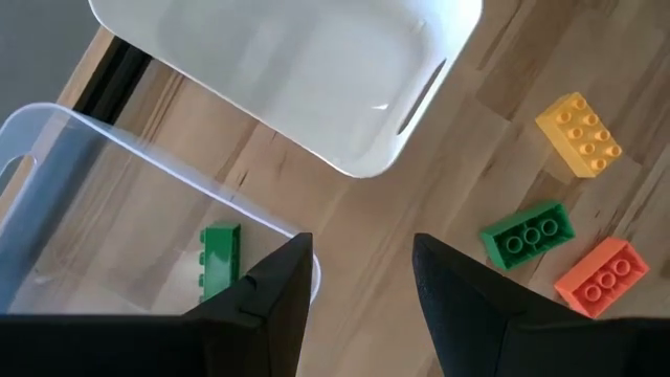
For this image, determine the depth of the spot at pixel (639, 28). Measure in m. Answer: ~0.288 meters
How far is it from the spot at pixel (568, 291) over to the spot at pixel (314, 160) in m? Answer: ~0.233 meters
Depth estimate for the spot at pixel (27, 71), please. Measure in m. Answer: ~0.268 meters
What depth does the camera see the spot at pixel (568, 291) at in m? Answer: ~0.274 meters
